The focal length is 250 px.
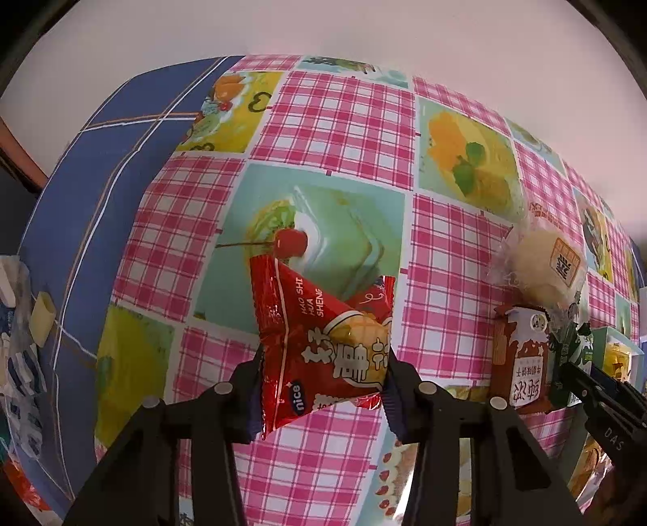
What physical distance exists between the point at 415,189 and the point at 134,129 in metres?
0.283

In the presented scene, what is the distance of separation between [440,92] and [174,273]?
299 mm

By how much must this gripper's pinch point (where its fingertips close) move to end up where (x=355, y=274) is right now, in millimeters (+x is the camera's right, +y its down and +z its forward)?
(19, -37, 12)

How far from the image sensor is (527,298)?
13.0 centimetres

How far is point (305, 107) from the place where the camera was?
6.83 inches

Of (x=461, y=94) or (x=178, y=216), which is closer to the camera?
(x=178, y=216)

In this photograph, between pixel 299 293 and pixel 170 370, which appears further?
pixel 170 370

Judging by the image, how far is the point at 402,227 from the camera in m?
0.153

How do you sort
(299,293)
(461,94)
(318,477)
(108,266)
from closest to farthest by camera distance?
(299,293)
(318,477)
(108,266)
(461,94)

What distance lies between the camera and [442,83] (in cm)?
19.5

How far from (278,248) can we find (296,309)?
66mm

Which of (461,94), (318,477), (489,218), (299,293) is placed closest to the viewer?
(299,293)

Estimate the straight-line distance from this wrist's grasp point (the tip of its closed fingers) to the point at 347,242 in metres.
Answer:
0.061

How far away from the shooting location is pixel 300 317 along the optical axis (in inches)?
3.39

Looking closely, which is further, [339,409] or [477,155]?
[477,155]

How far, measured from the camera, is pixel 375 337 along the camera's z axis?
85 mm

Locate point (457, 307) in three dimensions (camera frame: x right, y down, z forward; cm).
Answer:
(8.6, 1.9, 14.1)

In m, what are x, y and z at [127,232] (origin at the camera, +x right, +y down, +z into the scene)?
(-0.144, -0.033, 0.140)

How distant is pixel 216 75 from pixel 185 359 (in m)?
0.293

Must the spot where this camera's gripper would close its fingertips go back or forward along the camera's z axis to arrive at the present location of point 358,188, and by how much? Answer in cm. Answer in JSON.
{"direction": "forward", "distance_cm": 2.8}

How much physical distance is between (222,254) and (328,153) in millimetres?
102

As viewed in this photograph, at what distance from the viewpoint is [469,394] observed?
0.415ft

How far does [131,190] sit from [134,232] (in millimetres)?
46

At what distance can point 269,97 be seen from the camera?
17.5 cm

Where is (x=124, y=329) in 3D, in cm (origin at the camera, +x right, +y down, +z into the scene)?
(-12.9, 3.3, 12.2)

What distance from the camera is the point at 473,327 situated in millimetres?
138

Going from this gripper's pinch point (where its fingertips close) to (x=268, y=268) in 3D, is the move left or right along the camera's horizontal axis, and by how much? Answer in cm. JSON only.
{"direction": "left", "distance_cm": 1.9}
